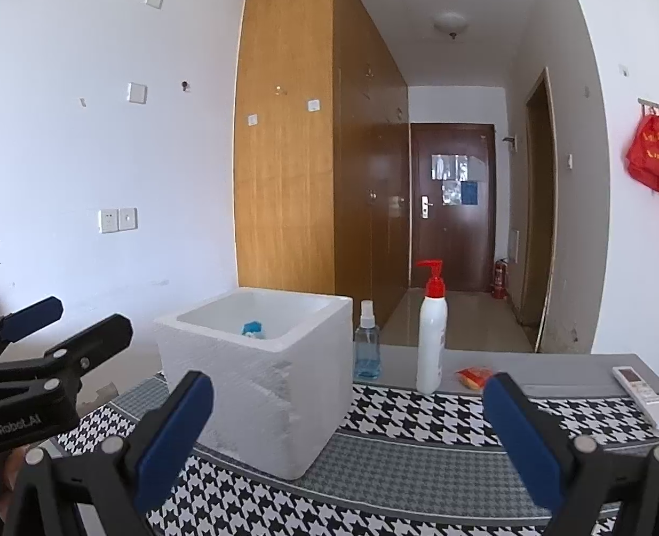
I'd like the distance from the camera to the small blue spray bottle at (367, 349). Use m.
0.508 meters

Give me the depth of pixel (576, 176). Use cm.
133.5 centimeters

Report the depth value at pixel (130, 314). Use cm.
114.3 centimeters

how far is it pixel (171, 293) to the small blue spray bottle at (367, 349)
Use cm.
115.1 centimeters

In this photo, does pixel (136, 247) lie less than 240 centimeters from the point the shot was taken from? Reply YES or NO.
YES

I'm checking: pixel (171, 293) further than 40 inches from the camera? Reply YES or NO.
YES

